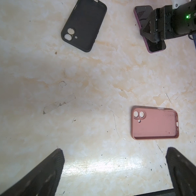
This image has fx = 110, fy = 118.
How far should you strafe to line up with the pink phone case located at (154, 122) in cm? 11.3 centimeters to the right to line up with the pink phone case located at (154, 122).
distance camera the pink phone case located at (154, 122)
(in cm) 30.1 centimeters.
